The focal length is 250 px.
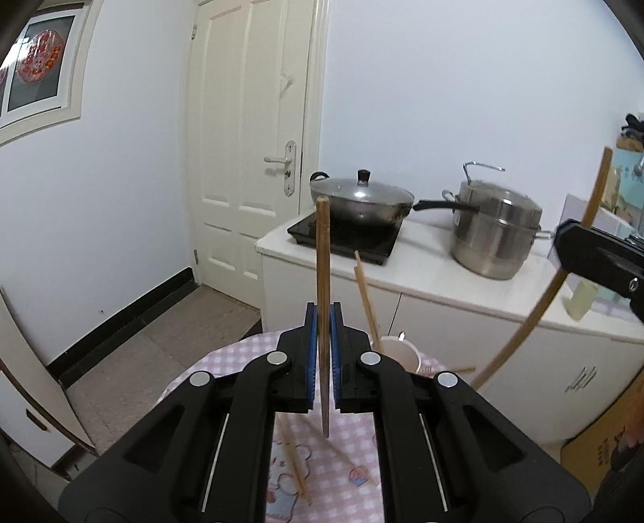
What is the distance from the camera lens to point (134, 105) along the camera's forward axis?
91.1cm

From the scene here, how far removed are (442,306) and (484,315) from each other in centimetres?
11.3

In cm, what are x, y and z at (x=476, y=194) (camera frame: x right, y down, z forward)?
(40.3, -14.1, 56.0)

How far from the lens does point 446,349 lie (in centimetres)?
54.8

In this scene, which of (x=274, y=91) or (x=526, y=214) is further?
(x=274, y=91)

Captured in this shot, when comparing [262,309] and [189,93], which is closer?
[262,309]

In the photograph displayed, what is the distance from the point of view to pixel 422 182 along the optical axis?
0.885 meters

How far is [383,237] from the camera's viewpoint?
2.241 feet

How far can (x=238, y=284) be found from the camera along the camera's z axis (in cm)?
153.4

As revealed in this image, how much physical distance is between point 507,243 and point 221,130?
1348mm

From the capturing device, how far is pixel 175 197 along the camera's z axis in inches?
55.72

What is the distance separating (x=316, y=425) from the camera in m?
0.298

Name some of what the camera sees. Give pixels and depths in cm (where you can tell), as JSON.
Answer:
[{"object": "white door", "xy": [249, 160], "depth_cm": 114.9}, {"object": "cardboard box", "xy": [603, 439]}, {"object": "steel steamer pot", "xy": [496, 237], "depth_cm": 53.0}, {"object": "pink checked tablecloth", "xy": [353, 441], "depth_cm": 27.5}, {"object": "pale cup", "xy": [399, 355]}, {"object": "white counter", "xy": [426, 276], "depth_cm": 57.8}]

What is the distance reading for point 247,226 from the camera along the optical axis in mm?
1318

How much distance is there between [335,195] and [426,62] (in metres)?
0.664

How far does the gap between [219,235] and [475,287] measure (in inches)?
54.12

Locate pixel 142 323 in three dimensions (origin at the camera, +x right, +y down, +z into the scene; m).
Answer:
(-1.169, 0.486, 1.233)

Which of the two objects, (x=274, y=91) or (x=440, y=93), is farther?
(x=274, y=91)
